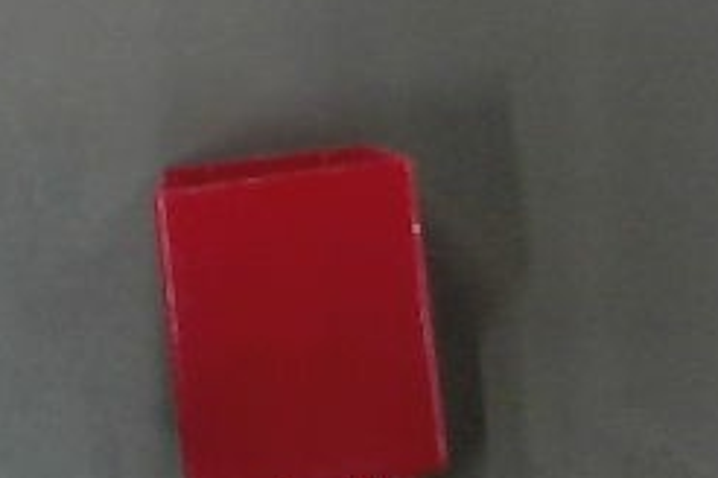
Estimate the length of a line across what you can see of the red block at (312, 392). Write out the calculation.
Real size ≈ 3.0 cm
Endpoints: (179, 408), (435, 378)
Size in the image = √((435 - 179)² + (408 - 378)²) = 258 px
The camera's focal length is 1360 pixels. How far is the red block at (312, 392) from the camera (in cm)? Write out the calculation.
Depth = focal length · real size / size in the image = 1360 · 3.0 / 258 = 15.8 cm
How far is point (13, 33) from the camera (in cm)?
18.9
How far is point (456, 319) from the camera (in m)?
0.191
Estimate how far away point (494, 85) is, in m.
0.192
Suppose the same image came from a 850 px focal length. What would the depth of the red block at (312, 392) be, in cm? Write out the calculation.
Depth = focal length · real size / size in the image = 850 · 3.0 / 258 = 9.9 cm
